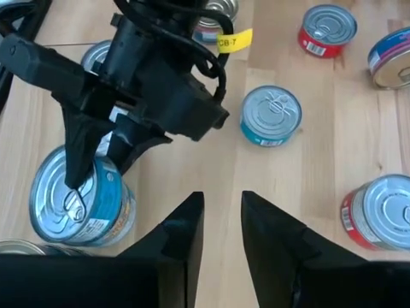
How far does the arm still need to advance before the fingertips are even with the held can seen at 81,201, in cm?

Close to 10.6 centimeters.

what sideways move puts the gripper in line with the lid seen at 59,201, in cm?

I'd say 12.5 centimeters to the left.

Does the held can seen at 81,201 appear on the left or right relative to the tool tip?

For the held can seen at 81,201, it's left.

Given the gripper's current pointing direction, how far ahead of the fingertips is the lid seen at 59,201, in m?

Close to 0.110 meters.

